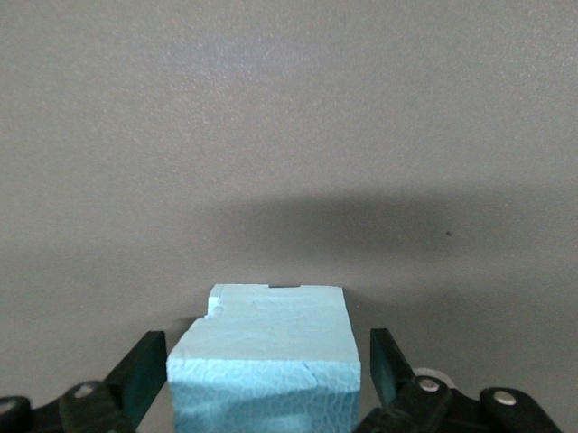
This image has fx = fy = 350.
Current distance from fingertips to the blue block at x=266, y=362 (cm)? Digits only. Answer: 6.4
